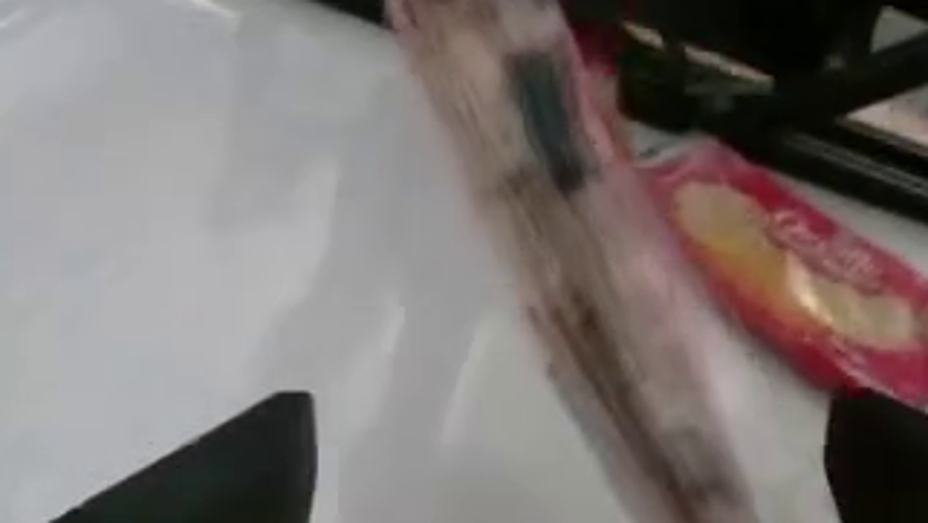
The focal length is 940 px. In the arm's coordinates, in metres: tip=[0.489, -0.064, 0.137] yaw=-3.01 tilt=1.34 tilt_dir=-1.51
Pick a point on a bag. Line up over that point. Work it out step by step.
Bag: at (547, 186)
Spot straight below the gripper: (571, 443)
Offset right in the image ≈ -0.010 m
Offset up in the image ≈ 0.013 m
Image right, in the arm's axes = (cos(yaw), sin(yaw)) = (cos(-3.01), sin(-3.01)) = (-0.991, -0.131)
Image up, in the arm's axes = (-sin(yaw), cos(yaw)) = (0.131, -0.991)
Move = offset right * image right + offset up * image up = -0.010 * (-0.991, -0.131) + 0.013 * (0.131, -0.991) = (0.012, -0.012) m
New position = tip + move = (0.489, -0.064) + (0.012, -0.012) = (0.501, -0.076) m
Length of the move = sqrt(0.012^2 + (-0.012)^2) = 0.017 m
Lined up to begin with (within 0.02 m)? 0.017 < 0.02, so yes
